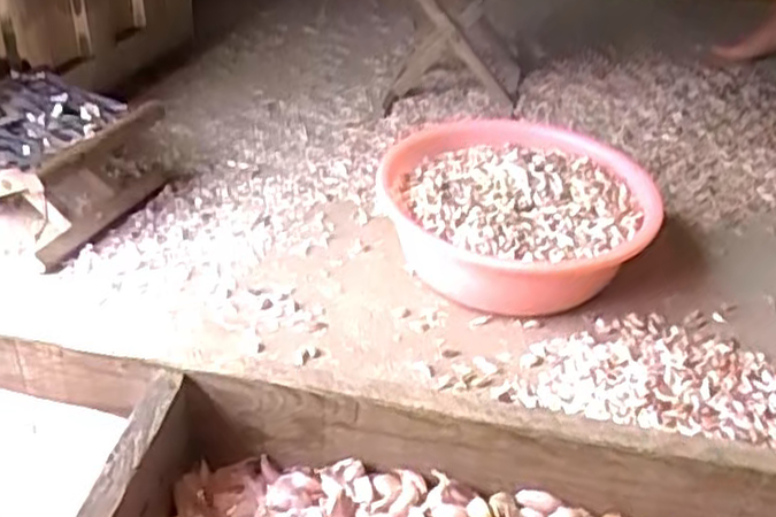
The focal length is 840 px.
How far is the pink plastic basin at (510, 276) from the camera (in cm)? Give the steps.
Edge pixels: (380, 203), (663, 203)
True span ≈ 38.9 cm
Span in pixels = 663 - 380 = 283 px
Depth = focal length · true span / span in pixels = 840 · 38.9 / 283 = 115.5 cm
